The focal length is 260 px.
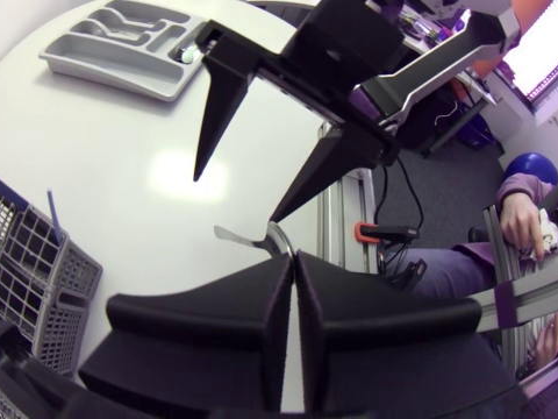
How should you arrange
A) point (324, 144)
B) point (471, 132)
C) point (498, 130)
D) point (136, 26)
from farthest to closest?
point (498, 130) → point (471, 132) → point (136, 26) → point (324, 144)

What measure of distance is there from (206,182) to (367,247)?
25.2 cm

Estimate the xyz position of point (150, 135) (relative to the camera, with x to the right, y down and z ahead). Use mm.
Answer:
(-205, -113, 371)

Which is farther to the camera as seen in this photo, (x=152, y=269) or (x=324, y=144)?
(x=152, y=269)

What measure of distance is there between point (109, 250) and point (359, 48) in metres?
0.34

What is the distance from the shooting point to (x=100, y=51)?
37.4cm

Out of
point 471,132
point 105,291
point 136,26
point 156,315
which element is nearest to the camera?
point 156,315

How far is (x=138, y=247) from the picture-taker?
304 millimetres

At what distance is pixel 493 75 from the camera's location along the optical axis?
177.6 cm

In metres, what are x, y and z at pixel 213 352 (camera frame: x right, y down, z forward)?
(-0.012, 0.025, 0.041)

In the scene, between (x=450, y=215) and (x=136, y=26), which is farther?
(x=450, y=215)

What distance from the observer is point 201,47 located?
5.77 inches

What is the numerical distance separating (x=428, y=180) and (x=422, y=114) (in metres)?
0.49

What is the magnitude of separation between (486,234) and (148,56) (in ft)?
3.68

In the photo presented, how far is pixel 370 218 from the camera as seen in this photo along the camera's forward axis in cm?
38.8

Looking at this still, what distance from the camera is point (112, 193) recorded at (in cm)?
31.6

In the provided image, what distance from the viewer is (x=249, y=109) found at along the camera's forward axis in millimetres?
456

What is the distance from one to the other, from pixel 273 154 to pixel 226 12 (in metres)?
0.53

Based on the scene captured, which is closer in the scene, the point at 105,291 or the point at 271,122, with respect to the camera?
the point at 105,291

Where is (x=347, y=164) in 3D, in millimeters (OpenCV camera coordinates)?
(44, -29, 165)

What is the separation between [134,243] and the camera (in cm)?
30.3

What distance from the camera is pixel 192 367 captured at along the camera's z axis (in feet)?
0.12

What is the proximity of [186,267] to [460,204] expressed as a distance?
2.06m
